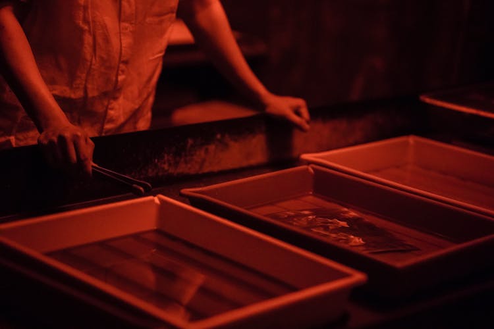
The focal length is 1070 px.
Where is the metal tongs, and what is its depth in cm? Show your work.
Pixel: (123, 179)
Edge pixels: (91, 166), (150, 190)
Apparent size = sqrt((150 - 91)^2 + (190 - 166)^2) = 64 px
True size: about 10.1 cm
Distance = focal length * true size / apparent size = 1070 * 10.1 / 64 = 168.9 cm
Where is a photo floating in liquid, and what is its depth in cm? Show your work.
Pixel: (344, 229)
Edge pixels: (268, 214), (418, 249)
Apparent size = sqrt((418 - 268)^2 + (249 - 214)^2) = 154 px
True size: about 25.0 cm
Distance = focal length * true size / apparent size = 1070 * 25.0 / 154 = 173.7 cm
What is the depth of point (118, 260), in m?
1.621
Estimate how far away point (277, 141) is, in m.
2.081
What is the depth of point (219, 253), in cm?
164.4
